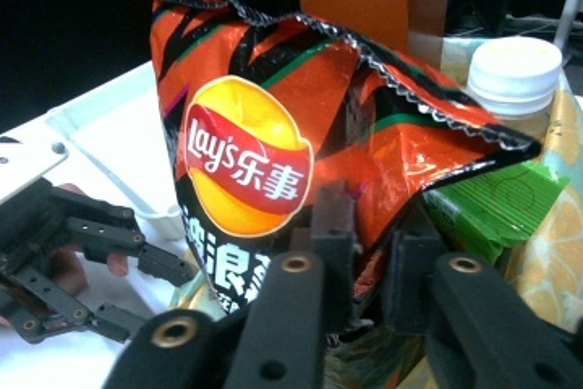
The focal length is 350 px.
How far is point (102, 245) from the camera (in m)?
0.24
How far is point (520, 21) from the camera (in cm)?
173.9
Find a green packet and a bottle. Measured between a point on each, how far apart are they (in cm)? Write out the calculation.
Green packet: pixel (488, 209), depth ≈ 11.6 cm
Bottle: pixel (515, 68), depth ≈ 12.3 cm
Offset in the image plane ≈ 5.1 cm
Depth offset = 12.3 − 11.6 = 0.7 cm
Distance = √(offset in the image plane² + depth offset²) = √(5.1² + 0.7²) = 5.1 cm
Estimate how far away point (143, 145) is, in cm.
43.2
